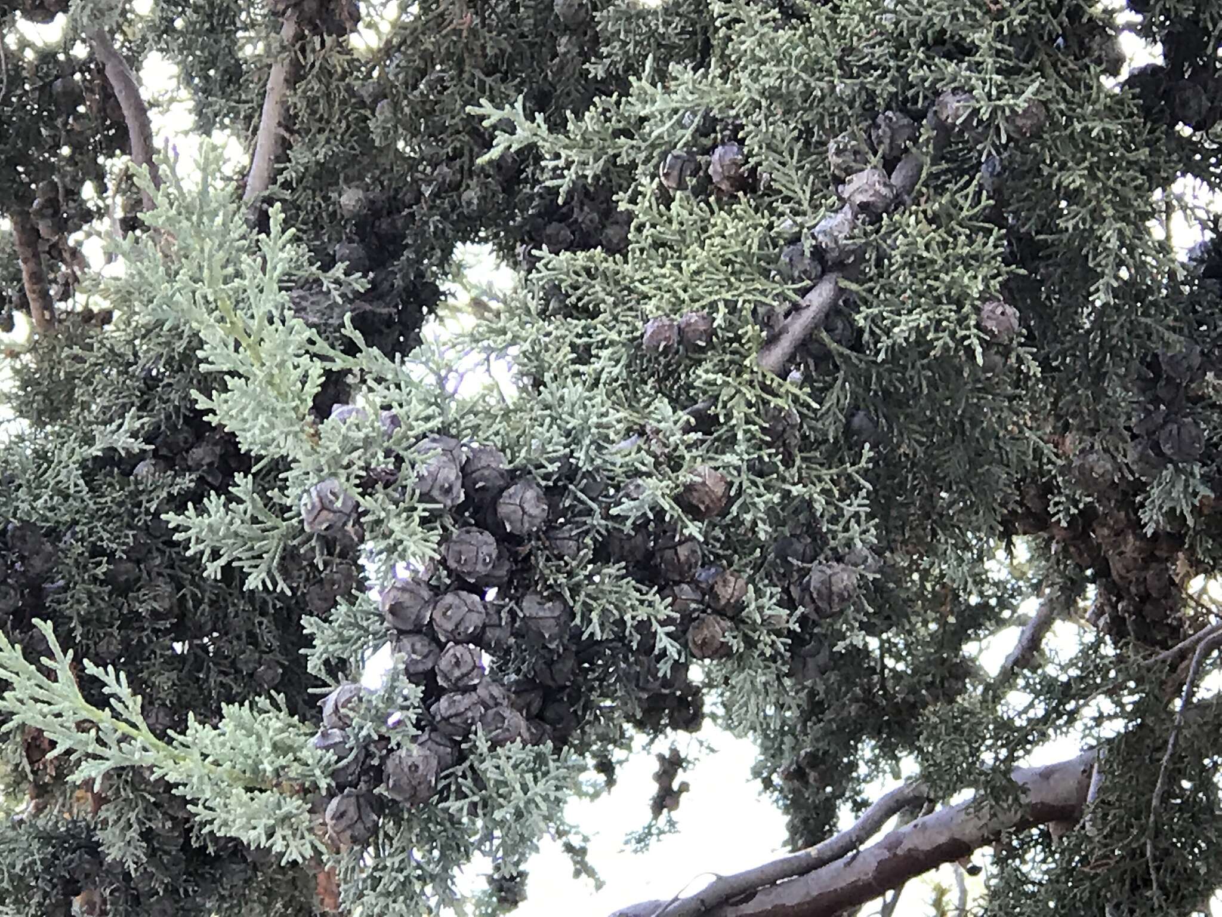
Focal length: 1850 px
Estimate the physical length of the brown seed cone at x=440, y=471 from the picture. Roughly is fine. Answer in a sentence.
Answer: I'd say 1 inch.
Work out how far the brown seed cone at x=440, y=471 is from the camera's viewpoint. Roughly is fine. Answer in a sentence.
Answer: I'd say 24 inches.
